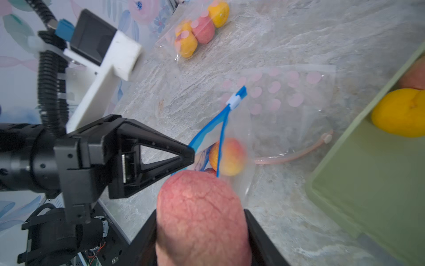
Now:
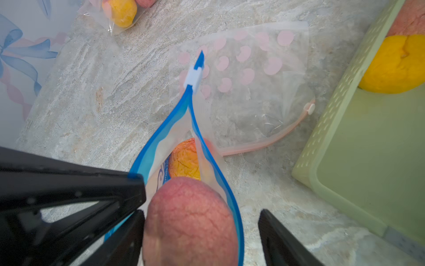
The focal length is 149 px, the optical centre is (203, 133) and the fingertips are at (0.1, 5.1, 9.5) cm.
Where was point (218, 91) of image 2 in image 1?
[249, 113]
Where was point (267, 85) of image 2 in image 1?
[292, 113]
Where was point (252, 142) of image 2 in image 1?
[271, 157]
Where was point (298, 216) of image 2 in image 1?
[303, 225]
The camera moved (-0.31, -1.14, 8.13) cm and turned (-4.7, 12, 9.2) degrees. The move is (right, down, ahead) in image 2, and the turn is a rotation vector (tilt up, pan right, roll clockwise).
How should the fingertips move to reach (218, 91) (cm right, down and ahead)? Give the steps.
In image 1: (249, 113)
Lens distortion: small
With the camera's turn undone = (249, 113) rotated by (4.7, -12, -9.2) degrees = (212, 97)
Parallax in x = 212 - 218 = -6 px, too small to triangulate
Depth ≈ 27.2 cm
Right of the camera ≈ 2.7 cm
Down from the camera ≈ -7.1 cm
From the fingertips = (right, down, depth) - fingertips = (2.7, -7.1, 27.2) - (0.1, 5.1, 9.5) = (2.6, -12.2, 17.7) cm
Between the fingers? no
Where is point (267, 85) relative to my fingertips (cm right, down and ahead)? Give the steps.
In image 1: (292, 113)
Lens distortion: small
With the camera's turn undone = (292, 113) rotated by (4.7, -12, -9.2) degrees = (250, 92)
Parallax in x = 250 - 267 = -17 px
Pixels from centre = 250 - 203 = 47 px
Depth = (focal length × move right - pixels from centre × move ahead) / parallax = (149 × (-0.31) - 47 × 8.13) / (-17) = (-46.19 - 382.11) / (-17) = -428.3 / (-17) = 25.2 cm
Right of the camera ≈ 10.9 cm
Down from the camera ≈ -7.6 cm
From the fingertips = (right, down, depth) - fingertips = (10.9, -7.6, 25.2) - (0.1, 5.1, 9.5) = (10.8, -12.7, 15.7) cm
Between the fingers? no
